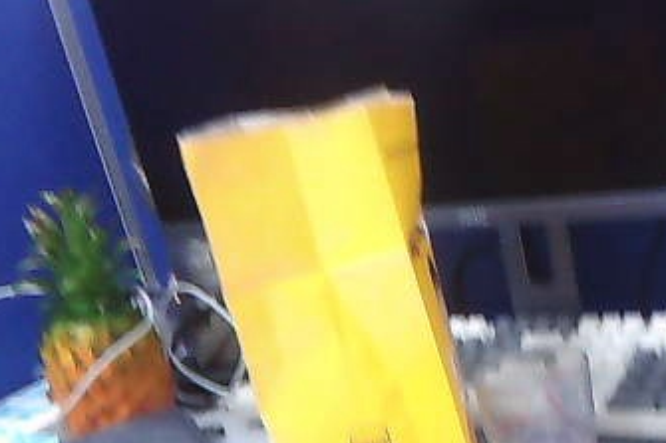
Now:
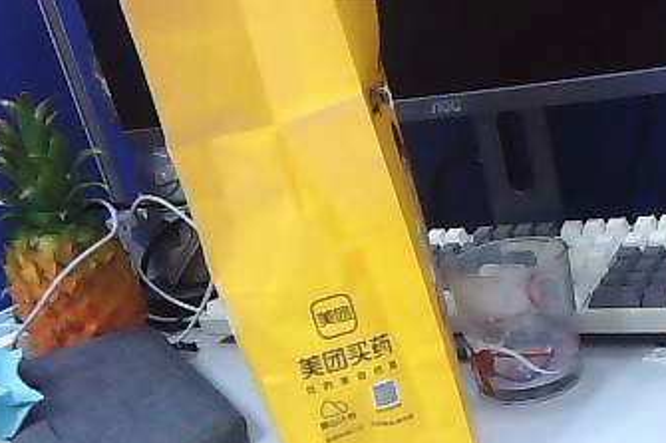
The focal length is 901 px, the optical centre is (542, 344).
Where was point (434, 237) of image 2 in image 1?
[456, 329]
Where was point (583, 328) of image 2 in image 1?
[601, 431]
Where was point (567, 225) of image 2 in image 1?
[584, 319]
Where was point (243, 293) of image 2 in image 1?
[288, 425]
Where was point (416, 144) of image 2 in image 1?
[440, 236]
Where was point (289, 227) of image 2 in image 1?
[333, 365]
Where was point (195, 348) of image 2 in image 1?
[224, 434]
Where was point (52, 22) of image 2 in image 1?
[91, 108]
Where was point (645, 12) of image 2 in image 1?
[664, 140]
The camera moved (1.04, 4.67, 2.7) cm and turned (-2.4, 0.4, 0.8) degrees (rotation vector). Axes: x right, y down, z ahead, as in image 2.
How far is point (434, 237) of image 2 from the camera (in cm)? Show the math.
In image 1: (456, 329)
Lens distortion: small
With the camera's turn undone = (456, 329) rotated by (2.4, -0.4, -0.8) degrees = (449, 292)
Disparity in y = 292 − 237 = 55 px
Pixels from centre = 292 − 344 = -52 px
Depth = (focal length × move down − pixels from centre × move ahead) / disparity = (901 × 4.67 − (-52) × 2.7) / 55 = (4207.67 − (-140.4)) / 55 = 4348.07 / 55 = 79.1 cm
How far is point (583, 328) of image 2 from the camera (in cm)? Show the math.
In image 1: (601, 431)
Lens distortion: small
With the camera's turn undone = (601, 431) rotated by (2.4, -0.4, -0.8) degrees = (595, 392)
Disparity in y = 392 − 328 = 64 px
Pixels from centre = 392 − 344 = 48 px
Depth = (focal length × move down − pixels from centre × move ahead) / disparity = (901 × 4.67 − 48 × 2.7) / 64 = (4207.67 − 129.6) / 64 = 4078.07 / 64 = 63.7 cm
